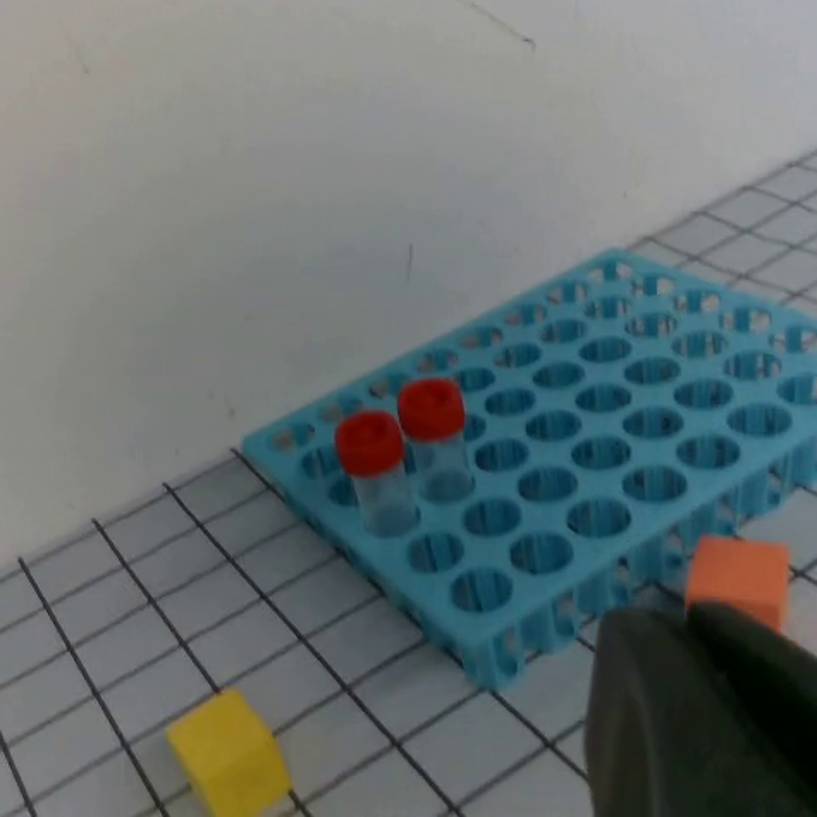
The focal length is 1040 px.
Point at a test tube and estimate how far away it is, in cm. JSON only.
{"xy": [368, 442], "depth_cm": 44.8}
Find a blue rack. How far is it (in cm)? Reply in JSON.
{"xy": [644, 399], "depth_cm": 51.2}
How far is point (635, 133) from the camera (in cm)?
70.8
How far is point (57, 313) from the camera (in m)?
0.557
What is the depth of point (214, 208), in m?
0.577
